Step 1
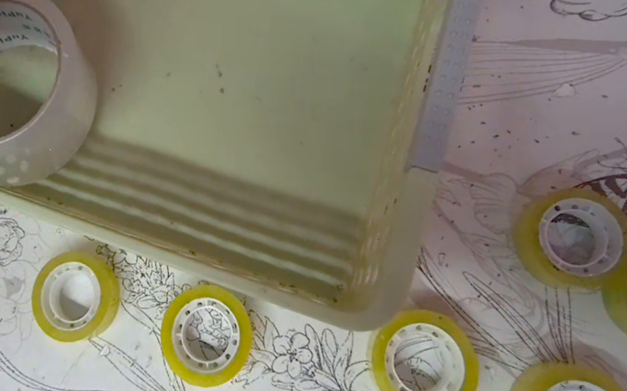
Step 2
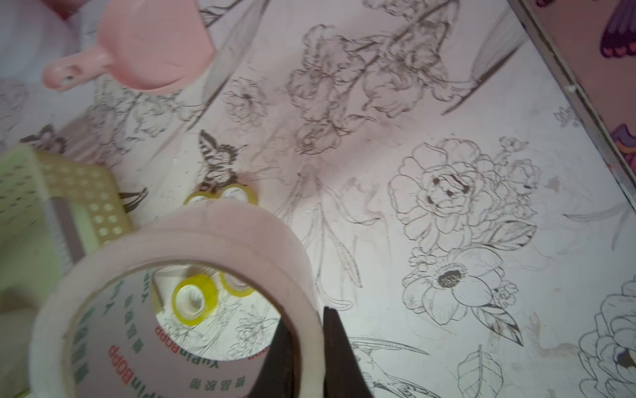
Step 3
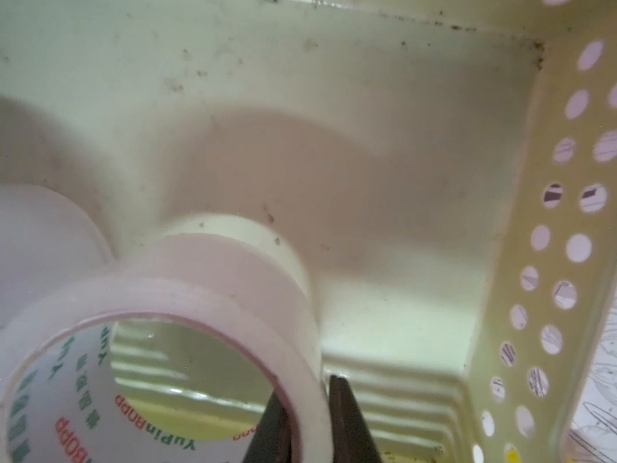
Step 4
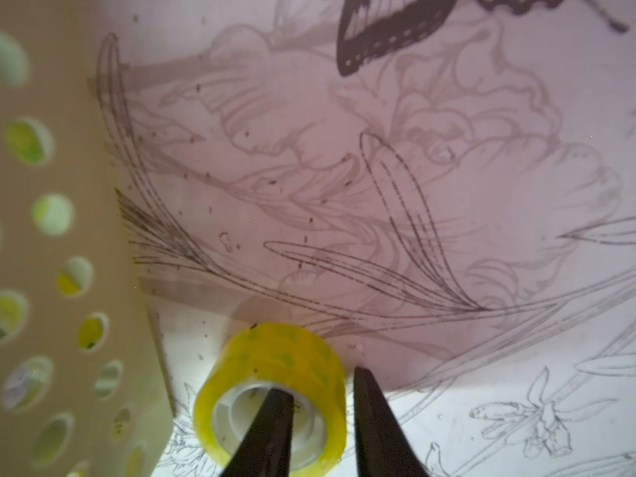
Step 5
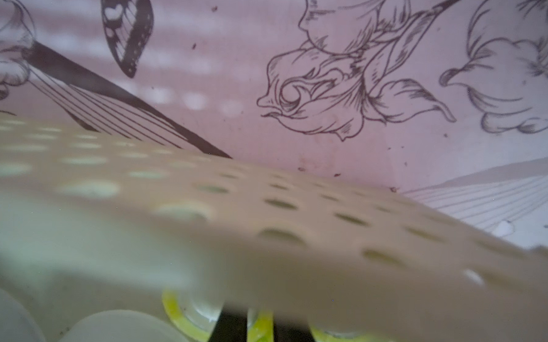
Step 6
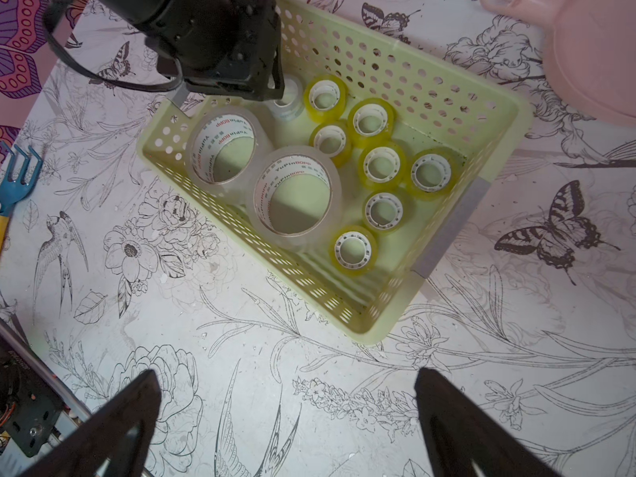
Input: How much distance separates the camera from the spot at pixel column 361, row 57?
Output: 0.266 m
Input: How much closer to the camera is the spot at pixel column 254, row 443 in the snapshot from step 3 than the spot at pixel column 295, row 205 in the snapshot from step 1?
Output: 0.230 m
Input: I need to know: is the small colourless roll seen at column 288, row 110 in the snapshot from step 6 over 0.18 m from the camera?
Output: yes
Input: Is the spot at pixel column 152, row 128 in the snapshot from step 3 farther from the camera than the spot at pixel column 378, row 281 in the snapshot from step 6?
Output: no
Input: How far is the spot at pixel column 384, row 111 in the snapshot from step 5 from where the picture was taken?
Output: 0.093 m
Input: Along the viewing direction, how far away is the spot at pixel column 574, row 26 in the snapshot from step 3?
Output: 0.106 m
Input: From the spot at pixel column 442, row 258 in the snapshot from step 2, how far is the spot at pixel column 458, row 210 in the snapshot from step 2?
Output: 0.049 m
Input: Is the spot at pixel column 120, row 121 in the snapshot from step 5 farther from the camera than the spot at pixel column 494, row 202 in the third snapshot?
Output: no
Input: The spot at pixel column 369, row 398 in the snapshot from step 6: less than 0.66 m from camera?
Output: yes
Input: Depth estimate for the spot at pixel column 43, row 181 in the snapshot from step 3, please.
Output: 0.138 m
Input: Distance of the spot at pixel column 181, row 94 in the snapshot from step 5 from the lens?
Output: 0.092 m
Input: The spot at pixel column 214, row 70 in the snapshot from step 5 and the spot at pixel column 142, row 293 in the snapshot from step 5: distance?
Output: 0.115 m
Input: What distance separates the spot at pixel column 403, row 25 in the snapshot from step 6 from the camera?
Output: 0.328 m
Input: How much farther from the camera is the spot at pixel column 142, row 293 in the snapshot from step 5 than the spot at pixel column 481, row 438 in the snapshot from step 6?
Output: 0.038 m
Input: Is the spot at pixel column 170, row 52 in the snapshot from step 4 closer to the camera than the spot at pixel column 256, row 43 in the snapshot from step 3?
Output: yes
